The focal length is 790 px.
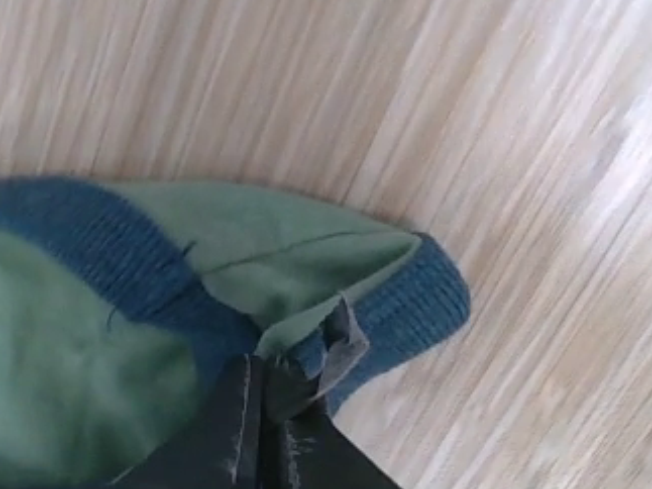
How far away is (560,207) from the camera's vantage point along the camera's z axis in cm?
14.9

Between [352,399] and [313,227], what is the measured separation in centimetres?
3.9

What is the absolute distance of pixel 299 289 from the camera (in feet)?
0.507

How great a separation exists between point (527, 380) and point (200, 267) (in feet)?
0.227

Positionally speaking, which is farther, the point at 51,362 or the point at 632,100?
the point at 51,362

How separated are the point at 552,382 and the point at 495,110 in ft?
0.182

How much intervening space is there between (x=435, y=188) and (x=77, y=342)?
0.083 m

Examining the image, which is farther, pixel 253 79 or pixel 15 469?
pixel 15 469

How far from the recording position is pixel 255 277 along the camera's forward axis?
0.155 m

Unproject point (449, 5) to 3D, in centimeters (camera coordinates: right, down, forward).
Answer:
(2.1, -4.2, 14.2)

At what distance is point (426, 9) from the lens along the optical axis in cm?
14.2

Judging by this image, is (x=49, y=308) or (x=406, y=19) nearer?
(x=406, y=19)

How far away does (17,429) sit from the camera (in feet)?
0.579

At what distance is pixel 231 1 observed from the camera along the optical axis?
146mm

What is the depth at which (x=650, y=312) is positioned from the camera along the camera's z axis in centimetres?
15.2

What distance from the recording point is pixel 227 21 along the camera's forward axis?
0.147 metres

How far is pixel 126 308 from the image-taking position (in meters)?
0.159

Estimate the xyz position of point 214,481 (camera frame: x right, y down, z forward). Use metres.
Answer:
(-0.012, 0.026, 0.086)

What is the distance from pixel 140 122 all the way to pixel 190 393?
0.189ft

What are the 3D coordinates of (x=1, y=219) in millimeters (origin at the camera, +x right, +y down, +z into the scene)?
(-67, -5, 160)

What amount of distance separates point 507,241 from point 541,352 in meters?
0.024
